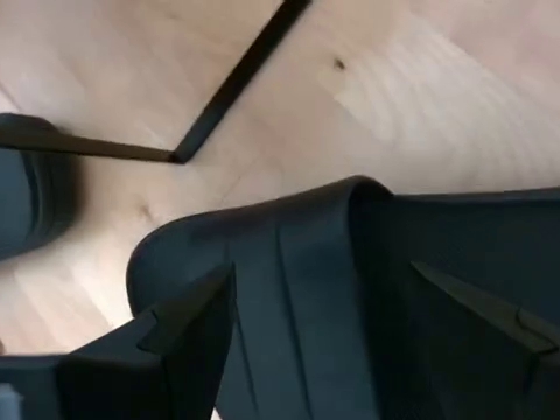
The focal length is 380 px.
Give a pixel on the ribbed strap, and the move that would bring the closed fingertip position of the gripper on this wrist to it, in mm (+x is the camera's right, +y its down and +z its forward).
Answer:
[303,268], offset (-2, 3, 31)

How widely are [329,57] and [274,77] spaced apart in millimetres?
27

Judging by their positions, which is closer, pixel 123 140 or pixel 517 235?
pixel 517 235

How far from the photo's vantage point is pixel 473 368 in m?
0.071

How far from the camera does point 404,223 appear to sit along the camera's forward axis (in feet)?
0.502

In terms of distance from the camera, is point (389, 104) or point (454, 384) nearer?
point (454, 384)

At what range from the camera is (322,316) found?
0.139 meters

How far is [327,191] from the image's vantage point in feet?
0.458

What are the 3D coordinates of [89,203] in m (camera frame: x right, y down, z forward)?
(-0.120, -0.004, 0.236)

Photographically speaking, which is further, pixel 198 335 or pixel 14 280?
pixel 14 280

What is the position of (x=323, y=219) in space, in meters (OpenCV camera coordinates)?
(0.016, 0.004, 0.136)

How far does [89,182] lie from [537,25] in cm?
23.9

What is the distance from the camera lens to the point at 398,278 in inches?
6.06

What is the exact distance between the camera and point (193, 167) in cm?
20.1

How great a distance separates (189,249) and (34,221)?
4.33 inches

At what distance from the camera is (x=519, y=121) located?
0.457 ft

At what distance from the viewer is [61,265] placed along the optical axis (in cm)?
25.5

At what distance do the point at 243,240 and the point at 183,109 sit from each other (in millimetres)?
88
